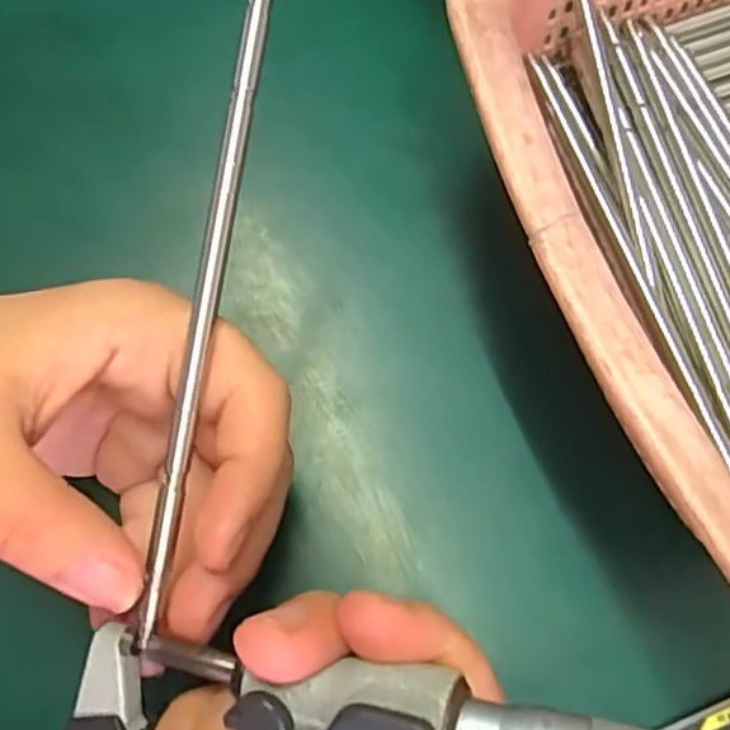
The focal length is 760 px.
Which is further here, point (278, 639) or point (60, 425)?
point (60, 425)

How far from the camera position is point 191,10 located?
0.307 meters

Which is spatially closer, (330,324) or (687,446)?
(687,446)

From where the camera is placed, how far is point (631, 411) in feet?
0.557

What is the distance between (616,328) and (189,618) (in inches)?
4.64

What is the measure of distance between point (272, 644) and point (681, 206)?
0.583ft

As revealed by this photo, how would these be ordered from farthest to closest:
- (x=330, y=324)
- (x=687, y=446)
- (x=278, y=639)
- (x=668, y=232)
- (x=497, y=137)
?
1. (x=330, y=324)
2. (x=668, y=232)
3. (x=497, y=137)
4. (x=687, y=446)
5. (x=278, y=639)

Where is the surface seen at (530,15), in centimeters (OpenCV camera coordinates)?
(5.1, -10.5, 24.0)

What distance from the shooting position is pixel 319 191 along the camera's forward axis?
28.8cm

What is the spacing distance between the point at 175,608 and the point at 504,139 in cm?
13.7

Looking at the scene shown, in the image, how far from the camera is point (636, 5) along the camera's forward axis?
0.261 meters

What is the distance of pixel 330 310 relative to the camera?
10.79 inches

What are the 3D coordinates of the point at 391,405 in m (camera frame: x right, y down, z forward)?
(0.009, 0.015, 0.262)

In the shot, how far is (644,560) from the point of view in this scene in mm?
235

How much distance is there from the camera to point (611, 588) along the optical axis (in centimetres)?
23.4

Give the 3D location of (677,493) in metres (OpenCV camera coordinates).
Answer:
(0.069, 0.029, 0.166)

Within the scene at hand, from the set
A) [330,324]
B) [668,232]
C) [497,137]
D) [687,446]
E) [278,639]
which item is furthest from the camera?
[330,324]

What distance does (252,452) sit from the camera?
172mm

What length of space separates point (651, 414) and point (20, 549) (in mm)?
139

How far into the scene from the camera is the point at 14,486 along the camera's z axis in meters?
0.159

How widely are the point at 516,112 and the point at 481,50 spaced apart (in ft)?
0.069
